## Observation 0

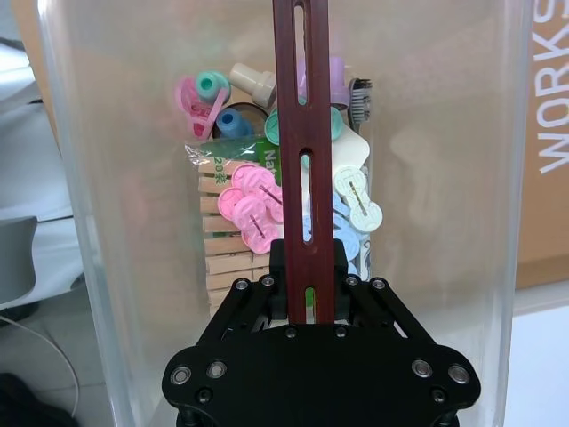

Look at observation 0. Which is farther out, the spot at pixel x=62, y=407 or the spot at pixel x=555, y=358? spot at pixel x=62, y=407
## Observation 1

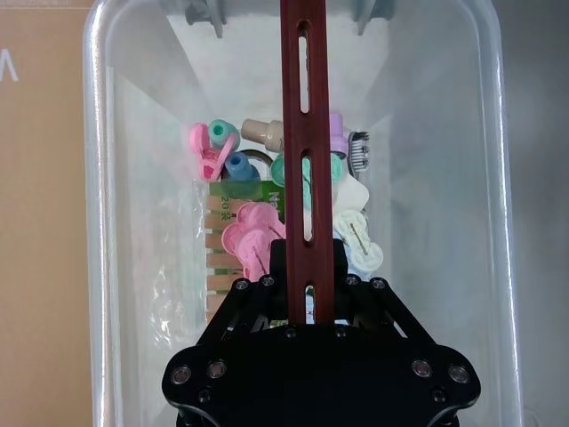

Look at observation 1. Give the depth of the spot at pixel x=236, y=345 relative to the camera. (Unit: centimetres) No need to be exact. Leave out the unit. 12
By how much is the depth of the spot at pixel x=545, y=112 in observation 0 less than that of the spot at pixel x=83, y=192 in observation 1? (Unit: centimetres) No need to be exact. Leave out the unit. 8
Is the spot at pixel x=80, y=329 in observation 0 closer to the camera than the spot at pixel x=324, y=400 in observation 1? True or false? false
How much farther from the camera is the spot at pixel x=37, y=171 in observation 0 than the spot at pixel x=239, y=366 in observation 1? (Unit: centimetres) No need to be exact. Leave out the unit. 36
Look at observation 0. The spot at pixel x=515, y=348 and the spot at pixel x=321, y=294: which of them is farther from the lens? spot at pixel x=515, y=348
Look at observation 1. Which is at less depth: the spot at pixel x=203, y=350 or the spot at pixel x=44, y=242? spot at pixel x=203, y=350
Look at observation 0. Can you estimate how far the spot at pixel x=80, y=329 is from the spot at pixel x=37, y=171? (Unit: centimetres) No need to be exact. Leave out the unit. 61
